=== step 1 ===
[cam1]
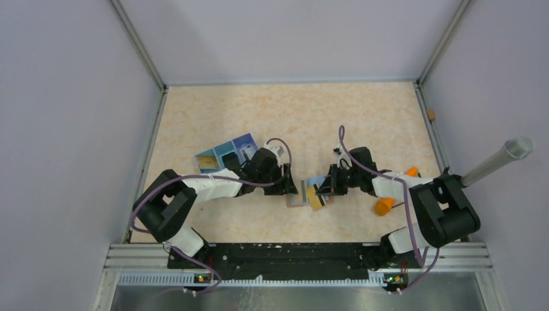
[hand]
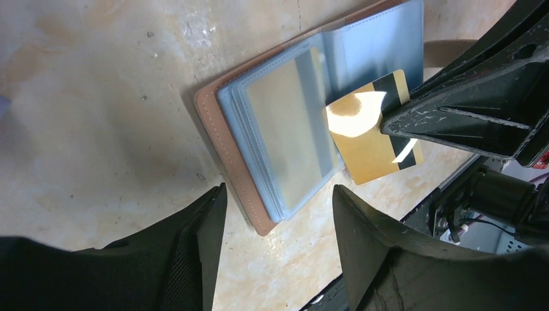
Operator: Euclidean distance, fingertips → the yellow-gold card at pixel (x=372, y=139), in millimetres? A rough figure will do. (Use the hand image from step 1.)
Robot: Roughly 82 millimetres.
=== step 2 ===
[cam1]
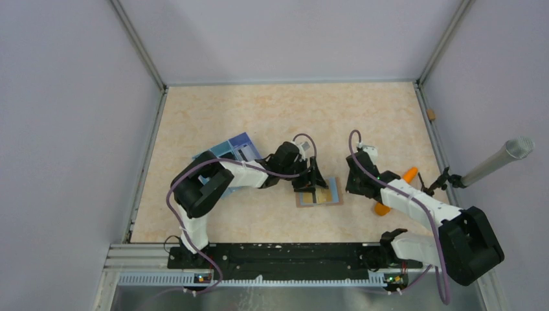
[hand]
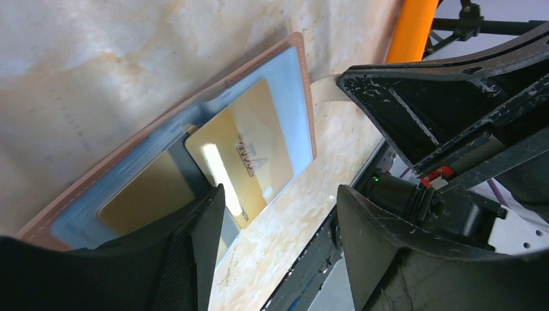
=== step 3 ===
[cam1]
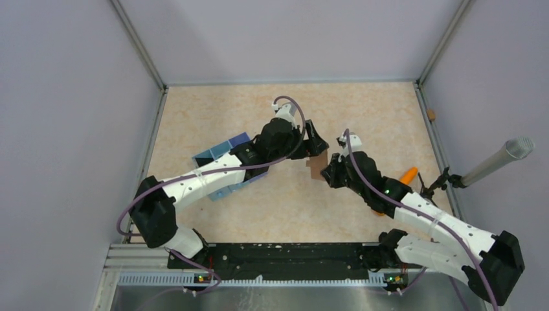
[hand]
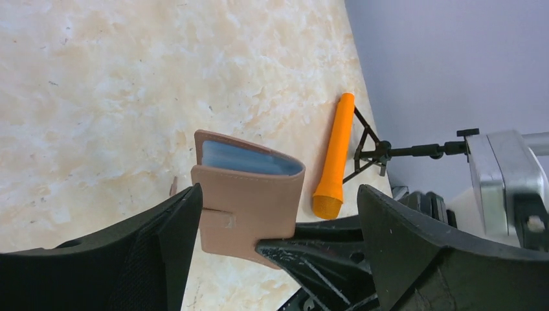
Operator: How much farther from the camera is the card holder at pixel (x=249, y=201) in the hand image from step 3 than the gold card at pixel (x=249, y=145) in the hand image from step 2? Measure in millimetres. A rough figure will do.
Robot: 27 millimetres.
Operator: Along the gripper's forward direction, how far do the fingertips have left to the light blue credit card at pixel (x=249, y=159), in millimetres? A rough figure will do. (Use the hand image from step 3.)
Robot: Roughly 36 millimetres.
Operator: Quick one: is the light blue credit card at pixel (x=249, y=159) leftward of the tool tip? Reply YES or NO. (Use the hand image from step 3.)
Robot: YES.
